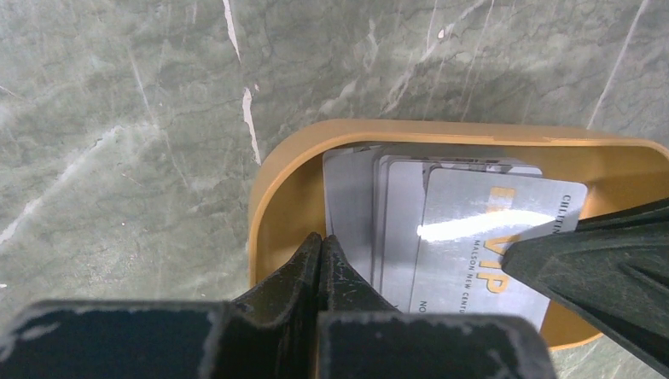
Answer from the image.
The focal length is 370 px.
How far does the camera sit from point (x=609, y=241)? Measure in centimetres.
11.7 cm from the camera.
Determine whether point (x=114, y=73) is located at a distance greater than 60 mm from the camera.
yes
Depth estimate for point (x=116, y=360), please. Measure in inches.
Maybe 1.2 in.
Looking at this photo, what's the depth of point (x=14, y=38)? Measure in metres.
Estimated at 0.120 m.
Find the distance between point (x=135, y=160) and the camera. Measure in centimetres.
Looks like 14.0 cm.
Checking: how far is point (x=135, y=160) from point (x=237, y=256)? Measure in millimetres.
Straight line: 57 mm.
